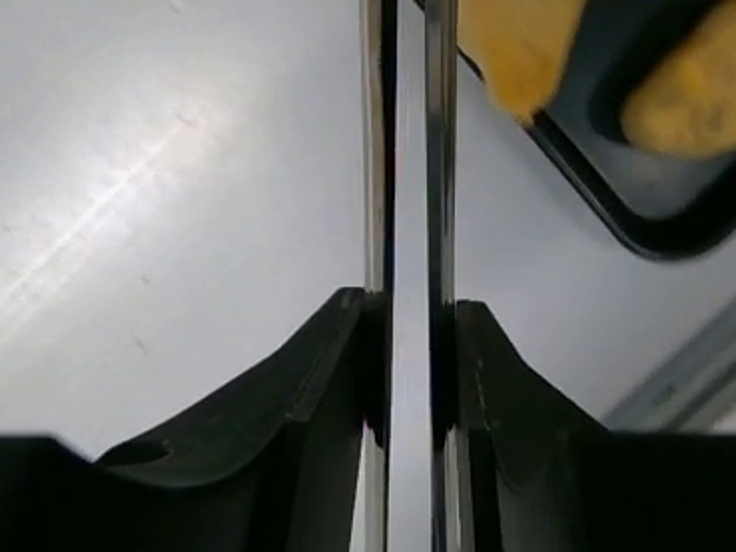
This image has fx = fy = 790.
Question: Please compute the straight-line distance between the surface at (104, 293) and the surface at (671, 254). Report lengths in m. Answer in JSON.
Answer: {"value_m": 0.253}

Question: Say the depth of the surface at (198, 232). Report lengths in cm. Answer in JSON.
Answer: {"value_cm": 34.8}

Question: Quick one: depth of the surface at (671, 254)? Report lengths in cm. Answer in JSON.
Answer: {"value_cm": 34.9}

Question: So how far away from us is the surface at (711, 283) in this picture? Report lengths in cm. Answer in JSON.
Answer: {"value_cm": 37.9}

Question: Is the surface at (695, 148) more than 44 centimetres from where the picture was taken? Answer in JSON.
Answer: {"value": false}

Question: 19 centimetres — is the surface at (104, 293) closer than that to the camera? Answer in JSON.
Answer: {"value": false}

